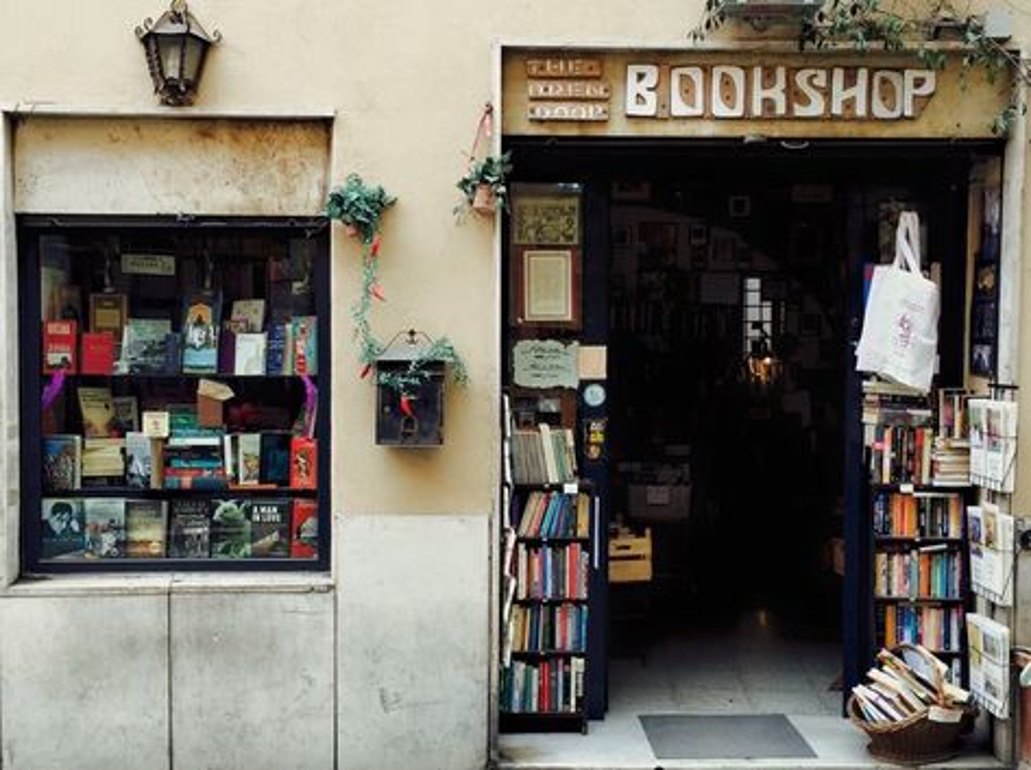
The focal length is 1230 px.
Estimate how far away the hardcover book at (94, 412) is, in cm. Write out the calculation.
Endpoints: (95, 386), (95, 437)
True size ≈ 28.0 cm
Size in the image = 437 − 386 = 51 px
Depth = focal length × true size ÷ size in the image = 1230 × 28.0 ÷ 51 = 675.3 cm
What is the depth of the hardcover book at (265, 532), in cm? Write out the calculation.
Endpoints: (268, 500), (268, 558)
True size ≈ 31.7 cm
Size in the image = 558 − 500 = 58 px
Depth = focal length × true size ÷ size in the image = 1230 × 31.7 ÷ 58 = 672.3 cm
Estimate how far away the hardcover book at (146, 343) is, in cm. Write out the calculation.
Endpoints: (146, 318), (146, 374)
True size ≈ 31.0 cm
Size in the image = 374 − 318 = 56 px
Depth = focal length × true size ÷ size in the image = 1230 × 31.0 ÷ 56 = 680.9 cm
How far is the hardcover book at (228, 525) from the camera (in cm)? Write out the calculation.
Endpoints: (230, 499), (230, 558)
True size ≈ 32.5 cm
Size in the image = 558 − 499 = 59 px
Depth = focal length × true size ÷ size in the image = 1230 × 32.5 ÷ 59 = 677.5 cm
